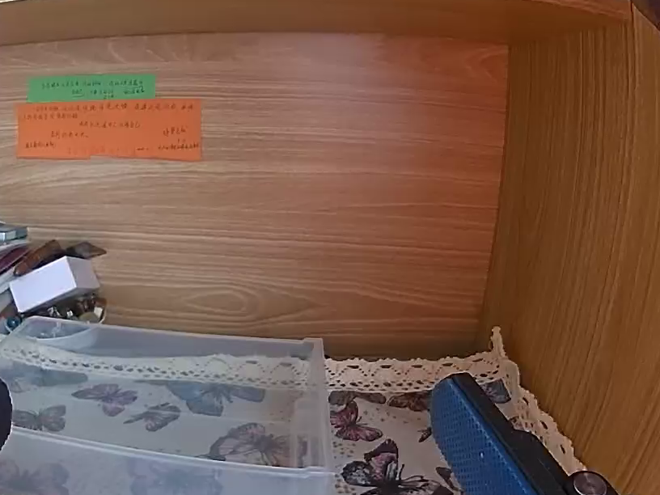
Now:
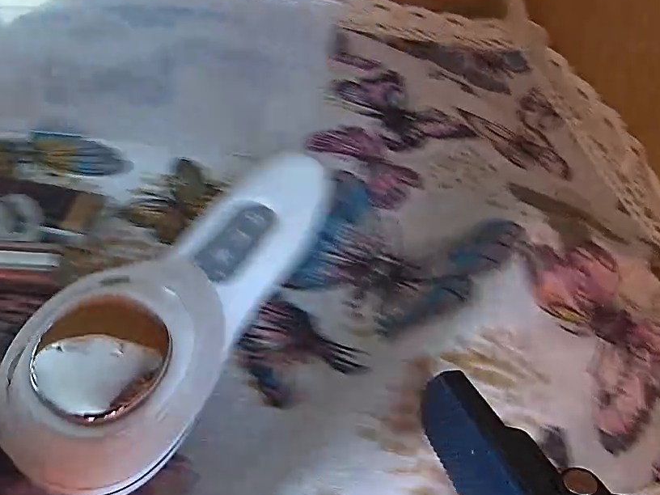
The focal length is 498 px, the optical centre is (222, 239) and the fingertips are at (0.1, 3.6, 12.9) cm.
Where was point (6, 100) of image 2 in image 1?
[102, 491]
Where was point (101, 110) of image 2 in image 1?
out of view
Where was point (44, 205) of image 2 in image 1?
out of view
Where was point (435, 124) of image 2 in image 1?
[418, 491]
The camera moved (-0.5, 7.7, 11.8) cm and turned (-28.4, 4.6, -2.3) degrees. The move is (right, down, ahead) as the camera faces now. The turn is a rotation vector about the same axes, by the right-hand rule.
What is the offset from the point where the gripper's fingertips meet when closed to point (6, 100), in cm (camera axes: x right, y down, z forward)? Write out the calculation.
Same point in image 1: (102, 491)
Lens distortion: too large to triangulate
Depth by eye ≈ 19.5 cm
Right of the camera ≈ -9.3 cm
Down from the camera ≈ -6.0 cm
Offset = (right, down, depth) − fingertips = (-9.3, -6.0, 19.5) − (0.1, 3.6, 12.9) = (-9.4, -9.6, 6.6) cm
Between the fingers? no
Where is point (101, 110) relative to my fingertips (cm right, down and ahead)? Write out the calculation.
Same point in image 1: out of view, so can't triangulate
Depth by eye ≈ 19.8 cm
Right of the camera ≈ -5.0 cm
Down from the camera ≈ -5.4 cm
Offset = (right, down, depth) − fingertips = (-5.0, -5.4, 19.8) − (0.1, 3.6, 12.9) = (-5.1, -9.0, 6.9) cm
Between the fingers? no
